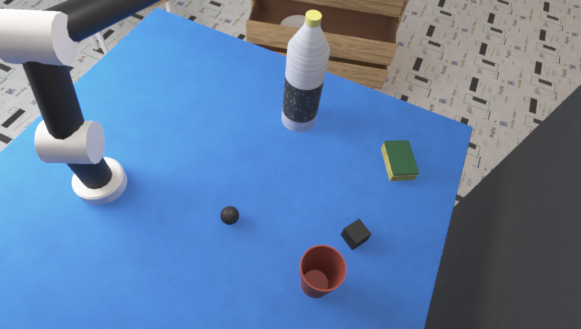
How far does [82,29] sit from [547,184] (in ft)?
2.988

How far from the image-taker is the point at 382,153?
0.929 m

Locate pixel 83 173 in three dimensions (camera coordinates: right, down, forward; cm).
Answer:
(-40.2, 1.7, 73.3)

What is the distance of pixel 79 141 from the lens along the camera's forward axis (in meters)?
0.658

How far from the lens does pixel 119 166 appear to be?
2.700 ft

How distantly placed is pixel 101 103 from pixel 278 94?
1.481 feet

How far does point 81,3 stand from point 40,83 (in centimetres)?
14.6

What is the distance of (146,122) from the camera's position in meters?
0.931

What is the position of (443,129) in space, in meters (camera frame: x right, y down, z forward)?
(0.402, -0.093, 0.989)

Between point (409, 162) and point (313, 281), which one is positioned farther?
point (409, 162)

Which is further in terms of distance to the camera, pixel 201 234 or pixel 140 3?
pixel 201 234

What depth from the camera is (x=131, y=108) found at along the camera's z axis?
95.0 cm

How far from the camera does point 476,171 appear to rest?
207.2cm

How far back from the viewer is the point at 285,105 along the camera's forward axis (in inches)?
35.32

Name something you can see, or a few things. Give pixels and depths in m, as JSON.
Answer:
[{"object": "sponge", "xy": [399, 160], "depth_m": 0.887}, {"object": "bottle", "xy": [305, 74], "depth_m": 0.778}, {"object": "cup", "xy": [321, 271], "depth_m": 0.762}, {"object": "ball", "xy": [229, 215], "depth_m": 0.778}]

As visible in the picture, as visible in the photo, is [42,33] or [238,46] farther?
[238,46]

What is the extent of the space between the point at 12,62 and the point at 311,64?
502mm

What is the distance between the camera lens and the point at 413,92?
234.9 cm
